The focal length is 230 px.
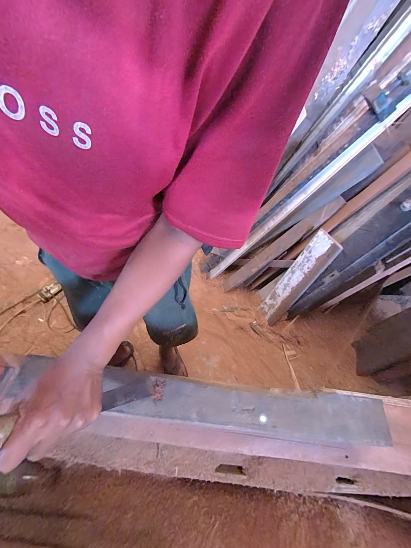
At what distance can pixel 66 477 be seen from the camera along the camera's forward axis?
566mm

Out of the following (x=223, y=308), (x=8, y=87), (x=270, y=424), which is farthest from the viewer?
(x=223, y=308)

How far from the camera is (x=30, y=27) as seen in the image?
11.2 cm

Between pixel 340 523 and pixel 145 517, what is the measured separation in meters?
0.472

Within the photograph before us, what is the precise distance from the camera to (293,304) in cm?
121.6

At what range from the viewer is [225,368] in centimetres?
124.3

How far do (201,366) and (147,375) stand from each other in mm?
896

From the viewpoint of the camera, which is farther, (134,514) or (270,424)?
(134,514)

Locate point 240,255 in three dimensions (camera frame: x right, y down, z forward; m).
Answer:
(0.218, -0.116, 1.433)

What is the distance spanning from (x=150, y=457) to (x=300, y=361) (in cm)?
103.3

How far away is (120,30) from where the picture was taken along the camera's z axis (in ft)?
0.384

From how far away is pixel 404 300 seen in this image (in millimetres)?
1238

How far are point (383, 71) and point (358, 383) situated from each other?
4.718 ft

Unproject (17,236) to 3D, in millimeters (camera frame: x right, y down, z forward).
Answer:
(-1387, -274, 1687)

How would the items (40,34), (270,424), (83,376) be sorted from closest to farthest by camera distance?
(40,34) < (83,376) < (270,424)

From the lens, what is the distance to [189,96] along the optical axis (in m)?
0.141

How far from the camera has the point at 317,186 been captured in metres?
1.086

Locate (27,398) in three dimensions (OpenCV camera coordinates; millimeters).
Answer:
(-204, 143, 261)

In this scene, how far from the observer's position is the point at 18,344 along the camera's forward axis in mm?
1236

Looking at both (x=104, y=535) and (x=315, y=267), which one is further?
(x=315, y=267)

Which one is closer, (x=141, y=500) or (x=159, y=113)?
(x=159, y=113)

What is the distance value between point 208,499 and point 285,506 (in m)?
0.195

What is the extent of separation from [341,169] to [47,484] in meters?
1.491
